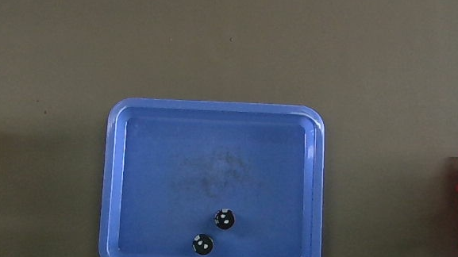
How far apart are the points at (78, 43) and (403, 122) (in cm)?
53.8
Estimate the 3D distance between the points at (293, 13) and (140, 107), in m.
0.29
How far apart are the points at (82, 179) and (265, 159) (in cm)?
28.9
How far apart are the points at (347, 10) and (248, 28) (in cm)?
16.5
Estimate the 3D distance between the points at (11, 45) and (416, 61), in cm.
65.4
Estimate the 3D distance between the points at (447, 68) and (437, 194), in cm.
20.5
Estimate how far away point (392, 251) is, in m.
0.84
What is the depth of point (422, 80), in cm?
87.5
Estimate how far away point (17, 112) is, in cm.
86.6
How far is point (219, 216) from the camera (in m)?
0.81
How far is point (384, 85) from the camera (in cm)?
87.4
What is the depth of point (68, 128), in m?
0.86
